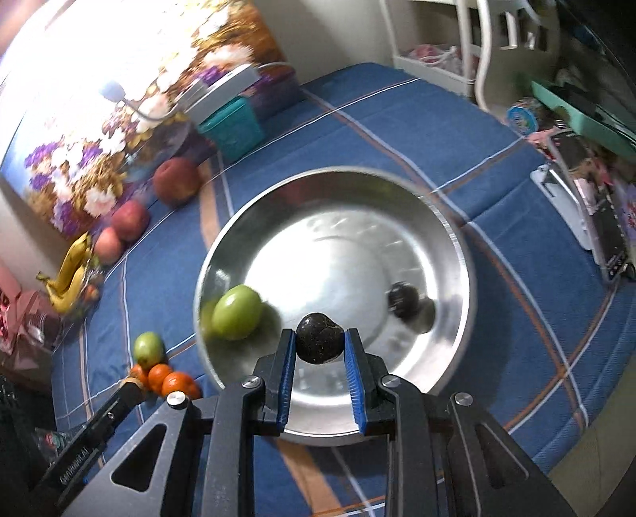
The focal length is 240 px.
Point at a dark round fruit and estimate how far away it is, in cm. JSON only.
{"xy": [318, 336], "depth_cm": 11.7}
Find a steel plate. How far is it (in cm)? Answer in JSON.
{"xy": [325, 241], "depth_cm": 22.8}
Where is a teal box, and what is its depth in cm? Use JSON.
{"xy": [233, 126], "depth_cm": 28.8}
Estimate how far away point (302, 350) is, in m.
0.119
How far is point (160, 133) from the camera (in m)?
0.304
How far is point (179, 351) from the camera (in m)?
0.231
